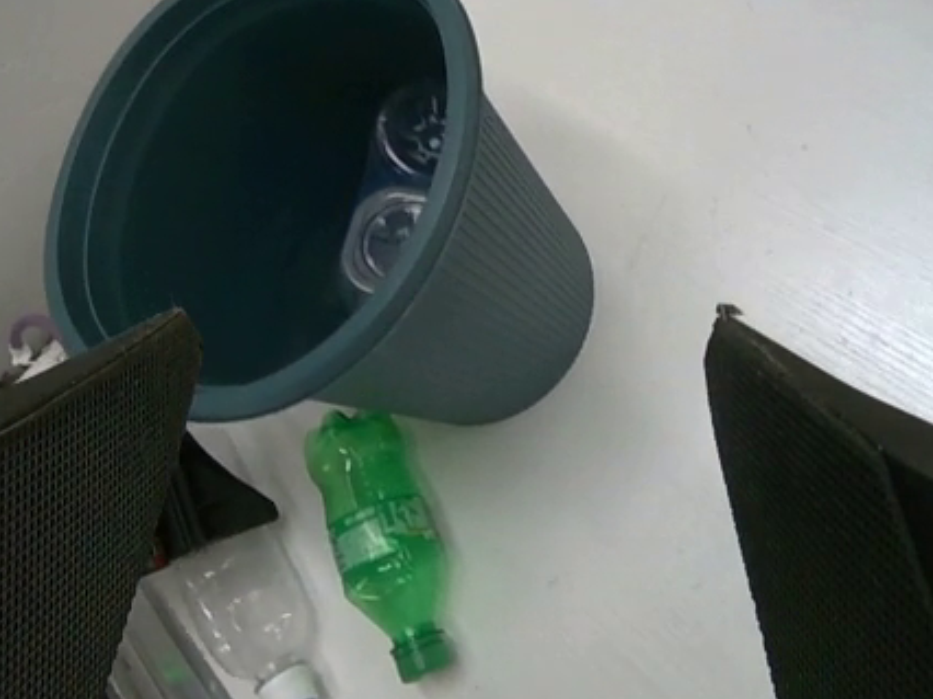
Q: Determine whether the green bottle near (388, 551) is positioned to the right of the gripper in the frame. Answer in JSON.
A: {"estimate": false}
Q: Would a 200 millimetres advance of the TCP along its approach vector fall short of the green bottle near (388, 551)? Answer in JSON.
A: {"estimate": false}
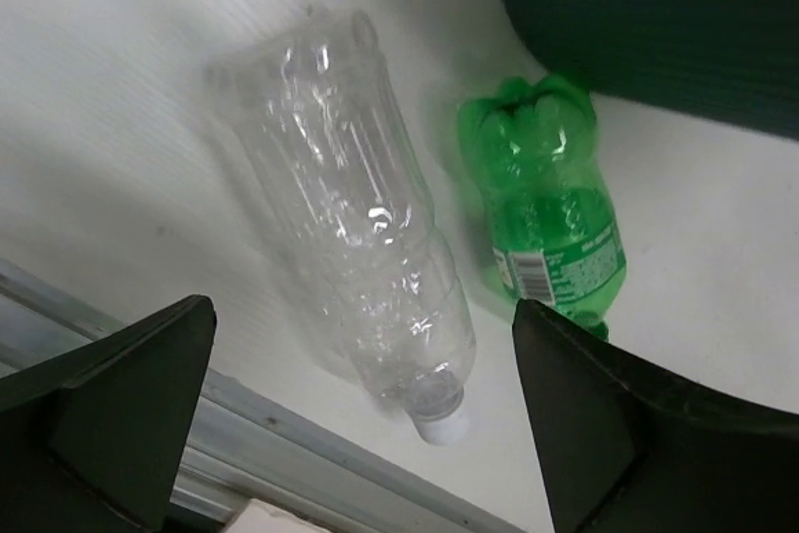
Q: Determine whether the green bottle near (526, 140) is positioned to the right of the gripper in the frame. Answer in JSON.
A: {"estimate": true}
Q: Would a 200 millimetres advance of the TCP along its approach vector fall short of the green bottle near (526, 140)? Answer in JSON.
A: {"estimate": false}
